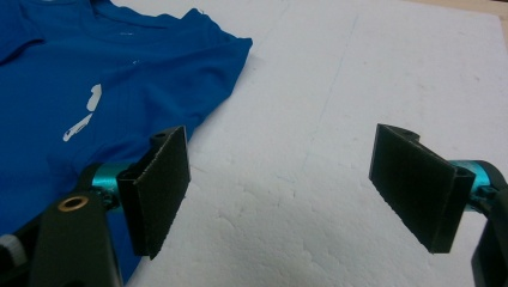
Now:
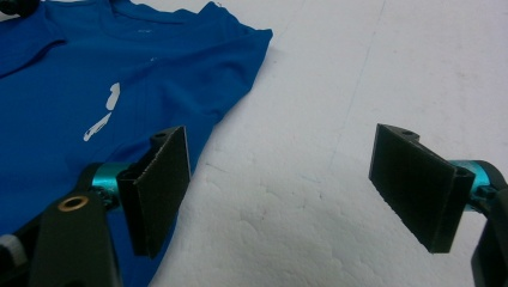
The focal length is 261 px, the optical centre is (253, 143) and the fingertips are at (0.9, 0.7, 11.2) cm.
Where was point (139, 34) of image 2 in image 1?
[121, 36]
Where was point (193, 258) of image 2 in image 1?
[173, 254]
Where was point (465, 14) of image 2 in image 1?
[426, 32]
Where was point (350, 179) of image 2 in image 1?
[321, 179]
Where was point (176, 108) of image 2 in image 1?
[158, 110]
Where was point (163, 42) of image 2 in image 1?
[146, 45]
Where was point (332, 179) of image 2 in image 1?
[305, 179]
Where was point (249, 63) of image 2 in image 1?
[230, 69]
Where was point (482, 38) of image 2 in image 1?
[440, 54]
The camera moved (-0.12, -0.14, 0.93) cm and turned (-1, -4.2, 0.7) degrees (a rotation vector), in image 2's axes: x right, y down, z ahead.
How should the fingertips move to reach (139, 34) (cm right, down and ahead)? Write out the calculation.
Same point in image 1: (121, 36)
Lens distortion: small
Without the rotation = (121, 36) rotated by (1, 4.2, -0.7) degrees = (142, 36)
Shift in x = 142 − 139 = 3 px, too small to triangulate
Estimated depth ≈ 24.4 cm
Right of the camera = (x − centre x) × depth ÷ focal length = (139 − 253) × 24.4 ÷ 261 = -10.7 cm
Down from the camera = (y − centre y) × depth ÷ focal length = (34 − 143) × 24.4 ÷ 261 = -10.2 cm
Offset = (right, down, depth) − fingertips = (-10.7, -10.2, 24.4) − (0.9, 0.7, 11.2) = (-11.6, -10.9, 13.2) cm
If I closed now, would that point be between the fingertips? no
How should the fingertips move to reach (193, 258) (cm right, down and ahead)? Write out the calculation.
Same point in image 1: (173, 254)
Lens distortion: small
Without the rotation = (173, 254) rotated by (1, 4.2, -0.7) degrees = (195, 247)
Shift in y = 247 − 258 = -11 px
Pixels from centre = 247 − 143 = 104 px
Depth = (focal length × move down − pixels from centre × move ahead) ÷ shift = (261 × (-0.14) − 104 × 0.93) ÷ (-11) = (-36.54 − 96.72) ÷ (-11) = -133.26 ÷ (-11) = 12.1 cm
Right of the camera = (x − centre x) × depth ÷ focal length = (193 − 253) × 12.1 ÷ 261 = -2.8 cm
Down from the camera = (y − centre y) × depth ÷ focal length = (258 − 143) × 12.1 ÷ 261 = 5.3 cm
Offset = (right, down, depth) − fingertips = (-2.8, 5.3, 12.1) − (0.9, 0.7, 11.2) = (-3.7, 4.6, 0.9) cm
If I closed now, would that point be between the fingertips? no
